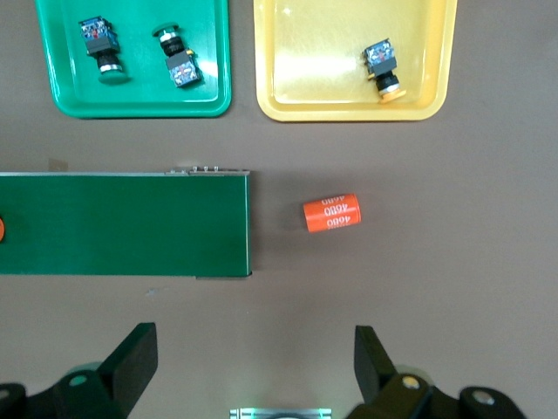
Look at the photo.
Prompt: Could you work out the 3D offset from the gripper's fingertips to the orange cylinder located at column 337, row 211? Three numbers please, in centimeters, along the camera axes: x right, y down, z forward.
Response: (9.5, -5.9, 34.1)

